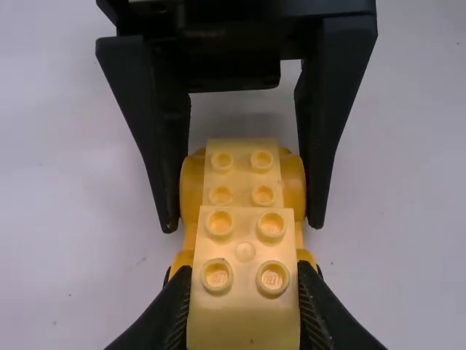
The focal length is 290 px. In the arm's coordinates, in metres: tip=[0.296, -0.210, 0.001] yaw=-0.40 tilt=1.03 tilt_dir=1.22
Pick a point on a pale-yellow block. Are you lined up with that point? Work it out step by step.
Pale-yellow block: pixel (243, 304)
Spot straight below the gripper: (240, 281)
Error right in the image ~ 0.002 m
Error up in the image ~ -0.009 m
Image right, in the arm's axes = (cos(yaw), sin(yaw)) = (cos(-0.40), sin(-0.40)) = (0.921, -0.389)
Image up, in the arm's axes = (-sin(yaw), cos(yaw)) = (0.389, 0.921)
Move = error right * image right + error up * image up = 0.002 * (0.921, -0.389) + (-0.009) * (0.389, 0.921) = (-0.002, -0.009) m
Target = tip + move = (0.296, -0.210) + (-0.002, -0.009) = (0.294, -0.219) m
Distance to move = sqrt((-0.002)**2 + (-0.009)**2) = 0.009 m
Lined up (within 0.02 m)? 0.009 < 0.02, so yes
